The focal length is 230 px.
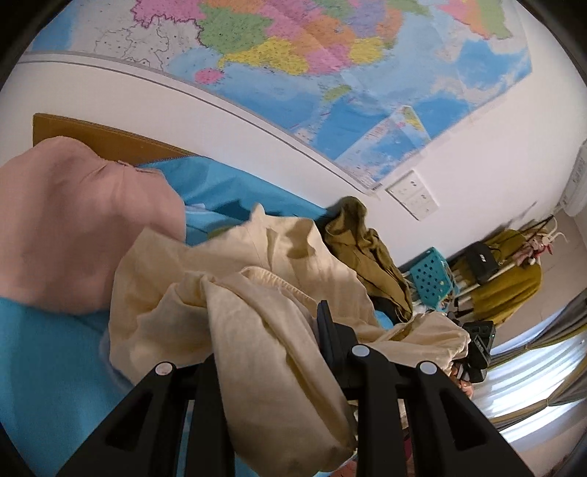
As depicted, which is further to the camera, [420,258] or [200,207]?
[420,258]

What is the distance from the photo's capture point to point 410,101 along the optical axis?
30.4 centimetres

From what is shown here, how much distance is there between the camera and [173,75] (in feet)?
0.684

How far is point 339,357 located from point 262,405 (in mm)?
37

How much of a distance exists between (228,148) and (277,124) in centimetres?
9.5

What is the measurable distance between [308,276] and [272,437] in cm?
35.3

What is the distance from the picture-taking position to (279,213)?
1.596 feet

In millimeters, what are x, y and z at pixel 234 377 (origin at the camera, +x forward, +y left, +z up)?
(69, 21, -44)

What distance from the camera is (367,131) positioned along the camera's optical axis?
1.201 feet

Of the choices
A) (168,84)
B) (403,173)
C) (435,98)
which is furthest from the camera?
(403,173)

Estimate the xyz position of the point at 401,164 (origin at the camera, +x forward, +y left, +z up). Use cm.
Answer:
(45.0, -24.8, 19.9)

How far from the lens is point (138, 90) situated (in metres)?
0.206

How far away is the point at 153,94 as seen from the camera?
0.222 meters

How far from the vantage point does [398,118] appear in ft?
1.113

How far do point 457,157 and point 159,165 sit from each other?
0.677 m

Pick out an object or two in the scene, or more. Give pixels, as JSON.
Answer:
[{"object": "cream garment", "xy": [257, 330]}]

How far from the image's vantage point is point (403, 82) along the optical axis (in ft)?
0.881

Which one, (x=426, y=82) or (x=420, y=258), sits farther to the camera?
(x=420, y=258)
